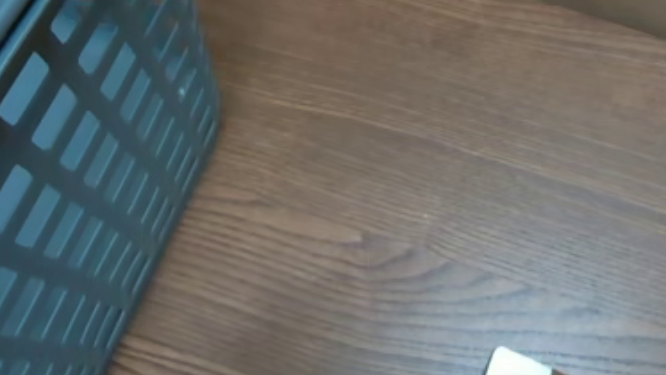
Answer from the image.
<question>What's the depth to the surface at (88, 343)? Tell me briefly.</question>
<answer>Estimated at 34.6 cm.</answer>
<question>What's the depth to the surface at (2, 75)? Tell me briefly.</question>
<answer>Estimated at 19.2 cm.</answer>
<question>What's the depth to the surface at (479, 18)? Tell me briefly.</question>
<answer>Estimated at 49.6 cm.</answer>
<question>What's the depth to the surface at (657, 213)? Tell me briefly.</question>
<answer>Estimated at 42.4 cm.</answer>
